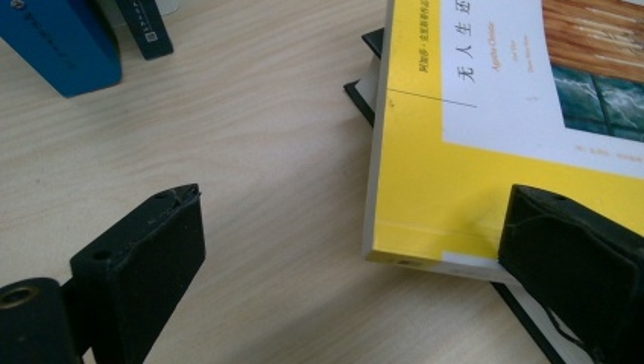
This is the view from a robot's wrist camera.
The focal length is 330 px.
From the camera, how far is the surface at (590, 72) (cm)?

13.3 cm.

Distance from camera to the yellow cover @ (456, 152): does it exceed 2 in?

Yes.

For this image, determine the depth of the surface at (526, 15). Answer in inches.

5.6 in.

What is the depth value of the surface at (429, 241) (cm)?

9.6 cm.

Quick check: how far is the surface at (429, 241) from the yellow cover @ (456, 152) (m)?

0.031 m.

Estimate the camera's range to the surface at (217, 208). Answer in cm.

14.6 cm.

